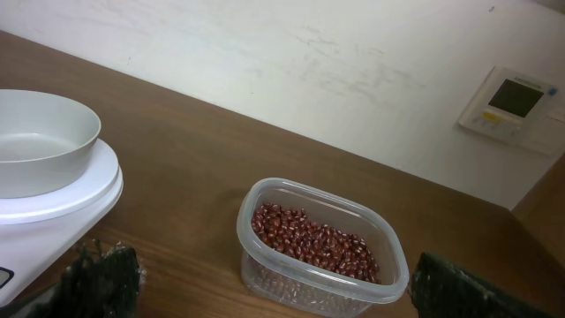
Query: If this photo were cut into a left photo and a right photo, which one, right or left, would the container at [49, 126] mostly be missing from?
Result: Right.
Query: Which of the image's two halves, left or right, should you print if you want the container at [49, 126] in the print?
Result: Left.
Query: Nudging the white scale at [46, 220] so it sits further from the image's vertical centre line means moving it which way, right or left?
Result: Left.
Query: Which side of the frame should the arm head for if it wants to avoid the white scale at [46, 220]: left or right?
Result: Right.
